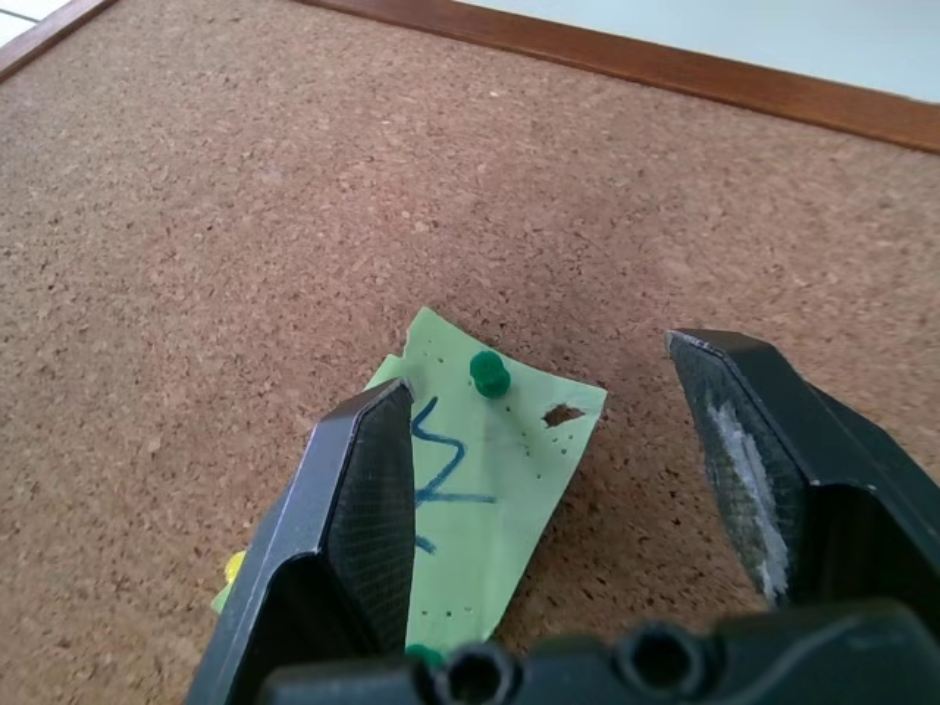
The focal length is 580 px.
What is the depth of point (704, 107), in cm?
17.4
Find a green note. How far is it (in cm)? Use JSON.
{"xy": [510, 463], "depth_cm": 12.2}
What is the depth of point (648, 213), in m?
0.155
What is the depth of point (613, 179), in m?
0.163
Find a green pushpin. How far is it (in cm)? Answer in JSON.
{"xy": [488, 370], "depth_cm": 12.7}
